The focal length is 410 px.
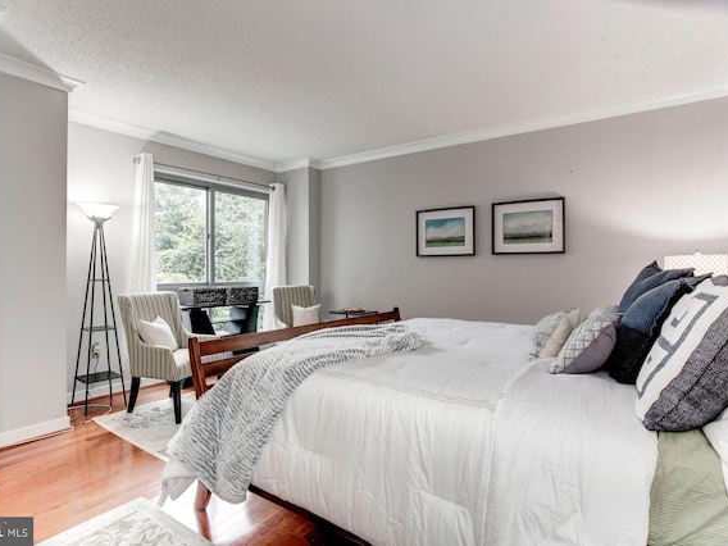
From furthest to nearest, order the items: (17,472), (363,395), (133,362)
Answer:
(133,362)
(17,472)
(363,395)

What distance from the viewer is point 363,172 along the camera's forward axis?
5.01m

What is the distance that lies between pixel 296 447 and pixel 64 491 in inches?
58.8

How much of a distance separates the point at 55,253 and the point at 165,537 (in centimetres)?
228

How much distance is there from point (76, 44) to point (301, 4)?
4.87ft

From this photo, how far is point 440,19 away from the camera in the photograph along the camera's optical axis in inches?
89.5

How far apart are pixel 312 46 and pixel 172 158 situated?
97.3 inches

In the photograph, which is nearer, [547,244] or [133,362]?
[133,362]

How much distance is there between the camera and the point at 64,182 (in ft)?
9.95

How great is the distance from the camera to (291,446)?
1638 mm

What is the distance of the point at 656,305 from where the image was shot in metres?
1.56

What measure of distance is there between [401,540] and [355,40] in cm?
254

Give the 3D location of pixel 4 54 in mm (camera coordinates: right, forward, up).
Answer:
(-2356, 2641, 1431)

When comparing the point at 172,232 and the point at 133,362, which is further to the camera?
the point at 172,232

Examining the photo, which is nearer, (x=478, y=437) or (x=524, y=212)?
(x=478, y=437)

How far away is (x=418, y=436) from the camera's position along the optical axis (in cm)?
137

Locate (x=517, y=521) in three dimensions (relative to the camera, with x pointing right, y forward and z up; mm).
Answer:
(430, 1168, -698)

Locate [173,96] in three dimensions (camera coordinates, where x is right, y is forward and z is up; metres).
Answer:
(-1.52, 3.25, 1.40)

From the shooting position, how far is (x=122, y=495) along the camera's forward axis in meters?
2.11

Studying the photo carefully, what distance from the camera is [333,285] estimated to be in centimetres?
528

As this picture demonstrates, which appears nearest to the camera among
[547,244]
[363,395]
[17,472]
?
[363,395]

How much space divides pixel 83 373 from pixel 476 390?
372 cm

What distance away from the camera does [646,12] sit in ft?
7.24
